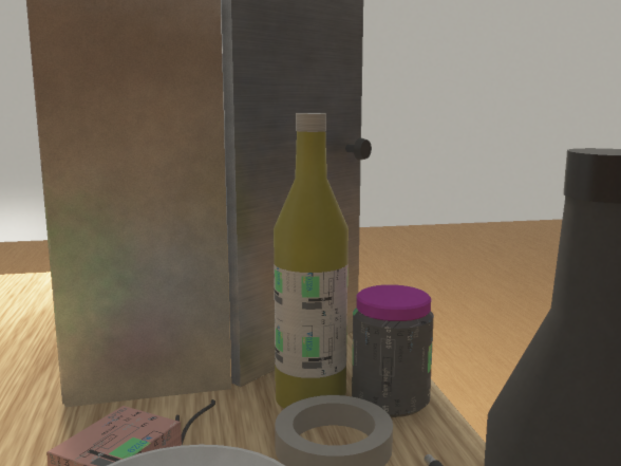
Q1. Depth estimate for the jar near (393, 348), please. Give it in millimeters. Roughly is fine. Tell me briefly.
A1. 617 millimetres.

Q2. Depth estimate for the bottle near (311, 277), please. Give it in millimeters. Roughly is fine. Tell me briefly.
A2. 615 millimetres.

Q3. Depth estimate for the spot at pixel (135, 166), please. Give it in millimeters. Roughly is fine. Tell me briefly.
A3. 629 millimetres.

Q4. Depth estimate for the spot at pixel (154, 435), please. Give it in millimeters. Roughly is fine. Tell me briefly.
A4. 554 millimetres.

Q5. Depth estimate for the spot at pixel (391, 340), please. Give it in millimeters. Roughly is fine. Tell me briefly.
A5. 615 millimetres.

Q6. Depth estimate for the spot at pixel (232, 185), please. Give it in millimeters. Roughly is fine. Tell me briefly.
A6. 655 millimetres.

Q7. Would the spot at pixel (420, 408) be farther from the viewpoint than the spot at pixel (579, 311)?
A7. Yes

